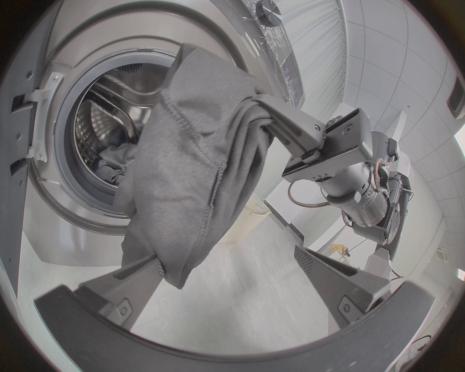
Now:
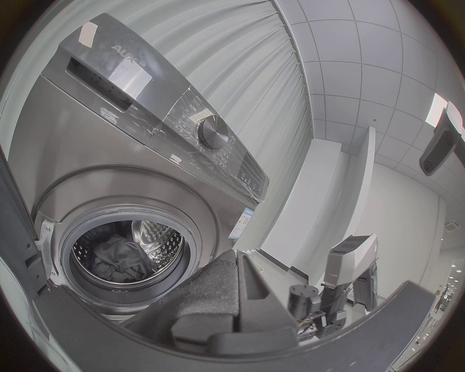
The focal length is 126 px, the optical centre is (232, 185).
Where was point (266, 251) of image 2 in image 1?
[270, 204]
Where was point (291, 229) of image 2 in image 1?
[299, 187]
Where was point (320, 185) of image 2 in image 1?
hidden
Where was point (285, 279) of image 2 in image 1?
[283, 233]
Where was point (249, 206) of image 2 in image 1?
hidden
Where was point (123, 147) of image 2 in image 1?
out of view
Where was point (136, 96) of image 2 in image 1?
out of view
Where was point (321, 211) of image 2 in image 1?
hidden
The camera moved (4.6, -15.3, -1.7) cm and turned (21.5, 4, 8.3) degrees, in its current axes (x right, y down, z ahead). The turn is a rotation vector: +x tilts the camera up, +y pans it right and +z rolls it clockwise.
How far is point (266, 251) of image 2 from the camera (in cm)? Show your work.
In image 1: (270, 204)
Lens distortion: too large to triangulate
Depth ≈ 230.3 cm
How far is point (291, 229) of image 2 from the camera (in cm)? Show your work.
In image 1: (299, 187)
Lens distortion: too large to triangulate
Depth ≈ 226.2 cm
